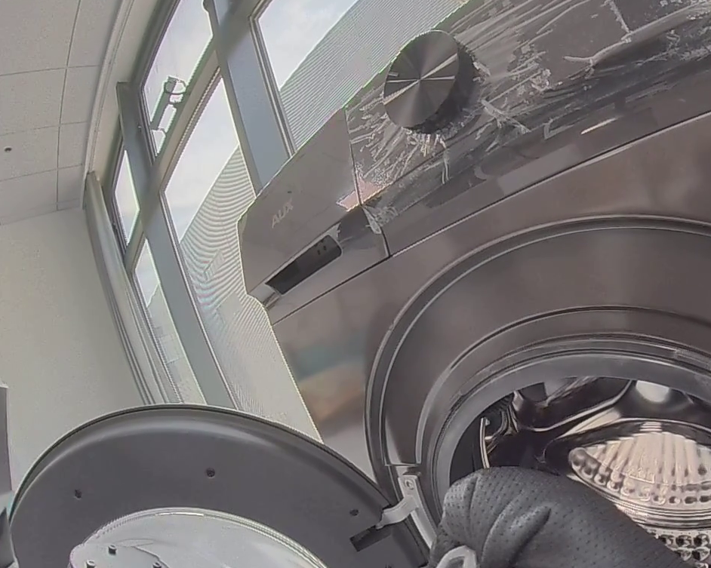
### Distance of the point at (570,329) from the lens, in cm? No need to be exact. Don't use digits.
twenty centimetres

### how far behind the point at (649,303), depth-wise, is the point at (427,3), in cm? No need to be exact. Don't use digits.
eighty-three centimetres

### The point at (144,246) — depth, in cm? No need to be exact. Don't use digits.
three hundred ten centimetres

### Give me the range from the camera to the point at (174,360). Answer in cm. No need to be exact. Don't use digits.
three hundred seven centimetres

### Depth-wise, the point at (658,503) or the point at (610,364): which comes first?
the point at (610,364)

